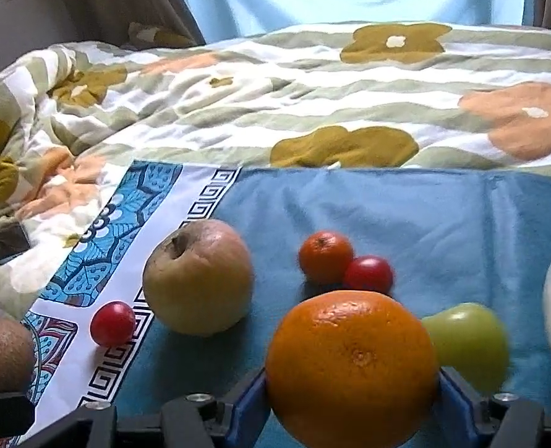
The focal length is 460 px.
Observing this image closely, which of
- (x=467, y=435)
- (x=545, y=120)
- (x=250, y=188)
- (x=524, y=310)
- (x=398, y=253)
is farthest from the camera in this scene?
(x=545, y=120)

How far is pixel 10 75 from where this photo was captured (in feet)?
3.045

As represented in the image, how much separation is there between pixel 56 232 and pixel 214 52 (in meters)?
0.654

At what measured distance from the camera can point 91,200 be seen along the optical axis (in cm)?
86.5

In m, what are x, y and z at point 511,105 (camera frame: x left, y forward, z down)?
(-0.435, 0.770, -0.234)

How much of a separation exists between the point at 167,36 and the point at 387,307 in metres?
1.699

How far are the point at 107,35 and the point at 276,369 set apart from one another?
1847 mm

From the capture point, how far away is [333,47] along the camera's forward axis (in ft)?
3.760

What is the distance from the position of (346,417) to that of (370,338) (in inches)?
0.87

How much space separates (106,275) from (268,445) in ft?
0.683

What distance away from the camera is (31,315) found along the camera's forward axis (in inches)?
13.59

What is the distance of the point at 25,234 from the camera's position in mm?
833

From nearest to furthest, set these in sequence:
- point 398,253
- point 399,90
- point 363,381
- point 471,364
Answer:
1. point 363,381
2. point 471,364
3. point 398,253
4. point 399,90

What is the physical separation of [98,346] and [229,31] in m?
1.570

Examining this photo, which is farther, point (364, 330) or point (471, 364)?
point (471, 364)

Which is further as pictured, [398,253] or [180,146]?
[180,146]

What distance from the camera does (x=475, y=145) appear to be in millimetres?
704

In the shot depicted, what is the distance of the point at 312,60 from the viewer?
1112 millimetres

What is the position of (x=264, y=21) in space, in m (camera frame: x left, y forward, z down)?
(0.059, 1.580, -0.741)

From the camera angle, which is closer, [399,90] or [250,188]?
[250,188]

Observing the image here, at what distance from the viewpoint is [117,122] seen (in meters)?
1.073

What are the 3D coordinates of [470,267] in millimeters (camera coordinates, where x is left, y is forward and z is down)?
(-128, 285, 27)

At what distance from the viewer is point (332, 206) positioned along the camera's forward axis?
0.365m
